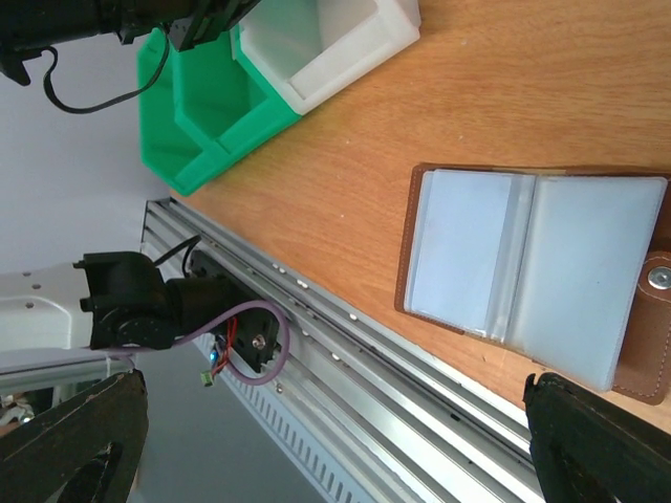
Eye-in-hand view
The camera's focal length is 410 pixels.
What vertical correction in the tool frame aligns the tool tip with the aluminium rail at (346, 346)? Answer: down 5.9 in
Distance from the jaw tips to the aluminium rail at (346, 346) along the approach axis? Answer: 7.9 in
